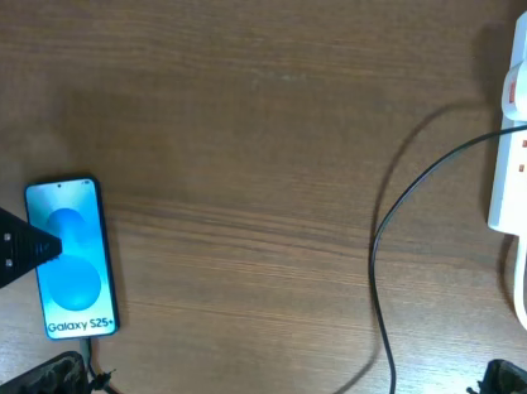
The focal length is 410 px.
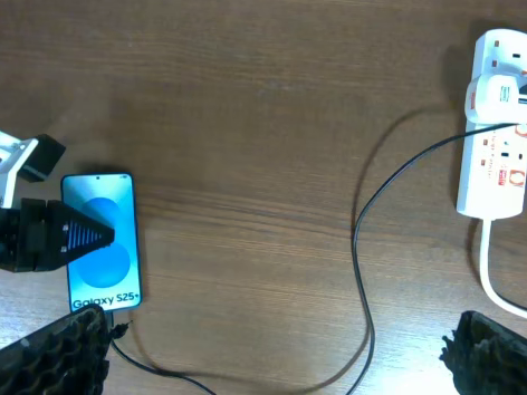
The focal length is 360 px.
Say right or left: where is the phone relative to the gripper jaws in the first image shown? left
